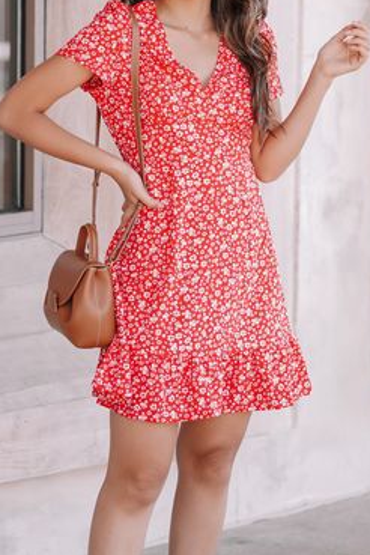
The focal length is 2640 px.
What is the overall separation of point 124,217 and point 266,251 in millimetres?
336

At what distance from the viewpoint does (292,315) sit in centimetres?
846

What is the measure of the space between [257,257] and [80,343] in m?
0.47

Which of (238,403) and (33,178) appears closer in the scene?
(238,403)

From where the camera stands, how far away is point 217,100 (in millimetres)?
5633

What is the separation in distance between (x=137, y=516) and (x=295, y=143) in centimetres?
89

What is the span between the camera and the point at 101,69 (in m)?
5.54

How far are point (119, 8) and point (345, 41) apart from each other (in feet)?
1.61

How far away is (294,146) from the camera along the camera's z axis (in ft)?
19.1

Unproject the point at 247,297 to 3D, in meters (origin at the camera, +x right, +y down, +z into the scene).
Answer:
(0.13, 0.04, 5.69)

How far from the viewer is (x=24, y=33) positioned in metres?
7.92

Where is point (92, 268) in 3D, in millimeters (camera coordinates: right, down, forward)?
(-191, -19, 5446)

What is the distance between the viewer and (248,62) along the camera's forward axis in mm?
5749

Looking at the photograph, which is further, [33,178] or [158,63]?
[33,178]

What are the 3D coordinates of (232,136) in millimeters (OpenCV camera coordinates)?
(102, -304, 5682)

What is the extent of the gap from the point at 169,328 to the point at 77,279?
0.23m

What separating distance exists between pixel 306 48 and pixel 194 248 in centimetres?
299

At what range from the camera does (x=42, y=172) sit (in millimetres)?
7907

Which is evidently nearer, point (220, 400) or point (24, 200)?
point (220, 400)

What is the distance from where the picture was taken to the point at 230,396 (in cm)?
569

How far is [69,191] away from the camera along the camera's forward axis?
25.8ft
